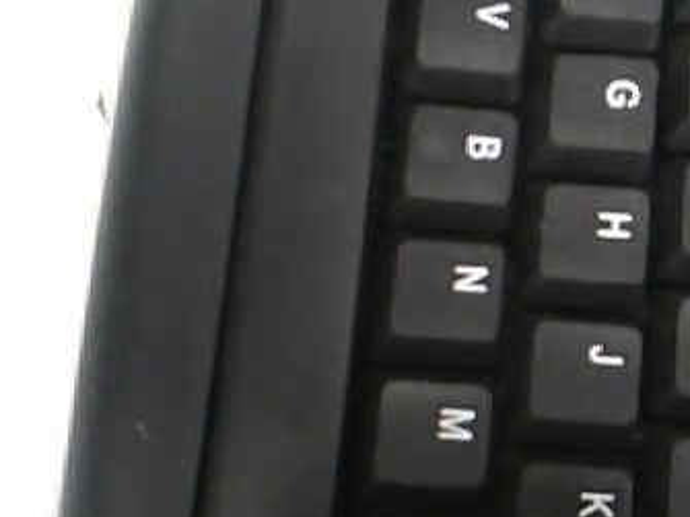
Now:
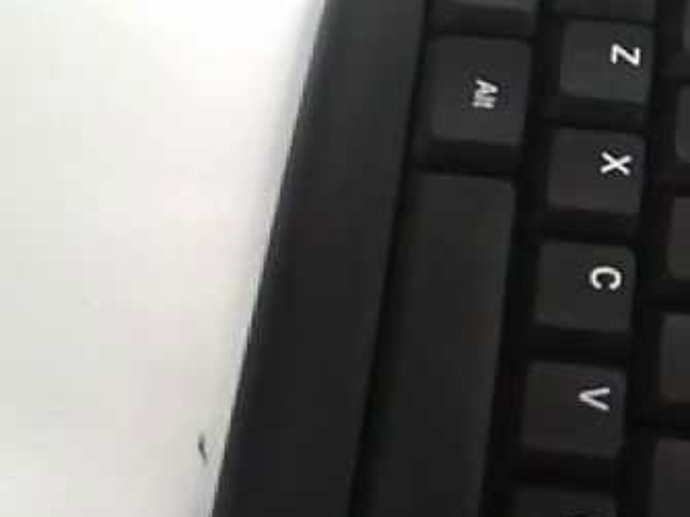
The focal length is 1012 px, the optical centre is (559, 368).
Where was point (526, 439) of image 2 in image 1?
[421, 60]
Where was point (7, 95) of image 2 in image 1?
out of view
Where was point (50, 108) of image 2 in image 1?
out of view
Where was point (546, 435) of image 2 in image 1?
[443, 56]
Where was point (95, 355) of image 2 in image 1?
out of view
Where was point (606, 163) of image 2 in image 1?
out of view
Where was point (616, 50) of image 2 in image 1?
out of view
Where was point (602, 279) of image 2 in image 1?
out of view
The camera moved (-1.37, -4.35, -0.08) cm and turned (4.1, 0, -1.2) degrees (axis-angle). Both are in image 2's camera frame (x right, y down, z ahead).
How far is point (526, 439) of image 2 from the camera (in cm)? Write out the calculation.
Same point in image 1: (421, 60)
Lens distortion: small
Corrected for the turn = (421, 60) rotated by (-4.1, 0, 1.2) degrees = (429, 135)
Parallax in y = 135 - 439 = -304 px
Pixels from centre = 135 - 368 = -233 px
Depth = (focal length × move down - pixels from centre × move ahead) / parallax = (1012 × (-4.35) - (-233) × (-0.08)) / (-304) = (-4402.2 - 18.64) / (-304) = -4420.84 / (-304) = 14.5 cm
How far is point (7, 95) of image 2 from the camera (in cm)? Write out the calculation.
Same point in image 1: out of view, so can't triangulate
Estimated depth ≈ 17.6 cm
